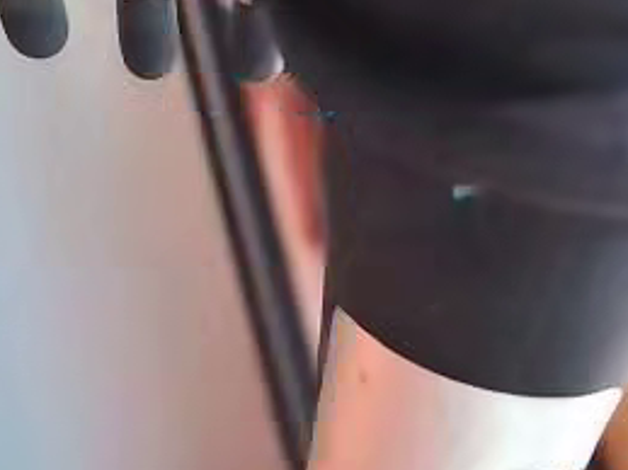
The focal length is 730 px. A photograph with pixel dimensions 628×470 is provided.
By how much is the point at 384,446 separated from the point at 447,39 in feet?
0.185

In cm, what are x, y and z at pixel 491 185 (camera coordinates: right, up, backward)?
(1.6, 0.5, -7.1)

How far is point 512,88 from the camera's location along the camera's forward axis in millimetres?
64

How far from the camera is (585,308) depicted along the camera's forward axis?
0.081 meters

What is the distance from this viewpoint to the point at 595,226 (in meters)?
0.074

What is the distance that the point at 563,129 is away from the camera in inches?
2.55

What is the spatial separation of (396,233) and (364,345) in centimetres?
1.8

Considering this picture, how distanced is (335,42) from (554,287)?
0.111ft

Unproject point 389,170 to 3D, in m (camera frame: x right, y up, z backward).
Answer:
(0.007, 0.007, -0.077)

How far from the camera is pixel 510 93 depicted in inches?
2.54

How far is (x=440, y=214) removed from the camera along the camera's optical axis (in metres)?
0.077

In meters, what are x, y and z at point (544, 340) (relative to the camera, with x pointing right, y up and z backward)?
(0.025, -0.012, -0.084)

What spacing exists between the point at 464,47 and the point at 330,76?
0.013 metres

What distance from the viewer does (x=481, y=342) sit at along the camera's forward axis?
86 millimetres

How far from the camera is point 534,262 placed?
77mm

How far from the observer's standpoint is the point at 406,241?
8.1cm
